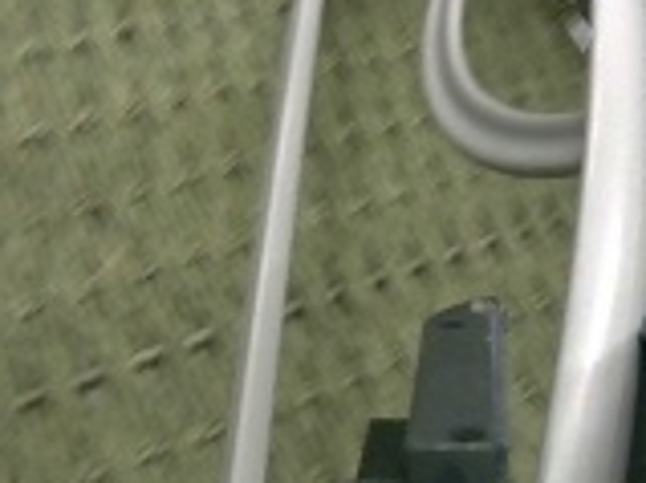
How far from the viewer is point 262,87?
27.9 centimetres

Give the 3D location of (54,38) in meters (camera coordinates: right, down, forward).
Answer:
(-0.074, -0.057, 0.277)

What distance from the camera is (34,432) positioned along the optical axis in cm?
22.2

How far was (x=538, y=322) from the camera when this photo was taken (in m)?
0.251

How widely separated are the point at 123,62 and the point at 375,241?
90mm

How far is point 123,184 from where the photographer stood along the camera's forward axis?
0.842 feet

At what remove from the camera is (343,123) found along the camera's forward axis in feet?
0.907

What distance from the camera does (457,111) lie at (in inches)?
7.27

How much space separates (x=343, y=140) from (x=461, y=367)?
197 millimetres

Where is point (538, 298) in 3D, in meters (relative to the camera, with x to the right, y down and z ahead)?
(0.064, 0.017, 0.255)

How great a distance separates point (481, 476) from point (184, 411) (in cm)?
16.7

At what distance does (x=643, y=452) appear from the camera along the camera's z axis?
79 mm

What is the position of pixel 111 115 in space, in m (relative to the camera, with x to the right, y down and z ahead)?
(-0.057, -0.035, 0.267)

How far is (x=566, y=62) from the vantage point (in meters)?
0.301

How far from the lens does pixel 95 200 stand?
25.3 centimetres

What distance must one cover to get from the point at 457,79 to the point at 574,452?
12.7 cm

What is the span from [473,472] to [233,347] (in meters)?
0.172

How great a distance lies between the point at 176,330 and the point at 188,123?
0.065 meters
